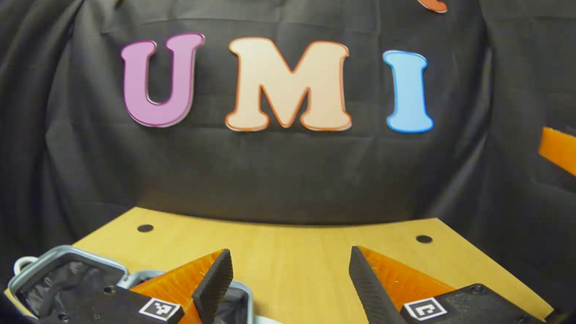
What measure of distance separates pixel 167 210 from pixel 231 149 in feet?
1.15

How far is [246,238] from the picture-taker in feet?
2.02

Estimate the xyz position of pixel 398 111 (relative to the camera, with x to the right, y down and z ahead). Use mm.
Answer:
(334, -169, 642)

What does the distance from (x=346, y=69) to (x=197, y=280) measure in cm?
67.1

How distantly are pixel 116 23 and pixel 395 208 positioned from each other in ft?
4.16

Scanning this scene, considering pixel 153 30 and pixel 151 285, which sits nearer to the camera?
pixel 151 285

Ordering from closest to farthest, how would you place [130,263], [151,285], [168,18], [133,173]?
[151,285], [130,263], [168,18], [133,173]

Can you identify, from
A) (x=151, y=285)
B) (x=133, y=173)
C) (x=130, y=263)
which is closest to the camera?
(x=151, y=285)

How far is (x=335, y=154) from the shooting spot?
67.7 centimetres

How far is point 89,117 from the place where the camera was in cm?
62.1

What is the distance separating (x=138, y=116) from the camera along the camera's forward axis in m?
0.62

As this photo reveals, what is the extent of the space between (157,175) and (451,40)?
1.17 m

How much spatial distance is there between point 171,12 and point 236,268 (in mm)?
878

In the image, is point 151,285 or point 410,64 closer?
point 151,285

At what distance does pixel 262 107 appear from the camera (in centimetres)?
62.9

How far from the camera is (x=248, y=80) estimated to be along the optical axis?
0.61 metres

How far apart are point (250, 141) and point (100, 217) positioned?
2.467 feet

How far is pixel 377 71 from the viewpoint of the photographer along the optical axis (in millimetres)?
623

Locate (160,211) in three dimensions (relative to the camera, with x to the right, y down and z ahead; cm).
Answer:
(-44.9, 20.3, 73.2)

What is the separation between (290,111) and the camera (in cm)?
63.6

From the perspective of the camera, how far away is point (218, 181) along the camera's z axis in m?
0.69

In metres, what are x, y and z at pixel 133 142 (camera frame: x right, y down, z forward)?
(-0.505, -0.064, 0.653)
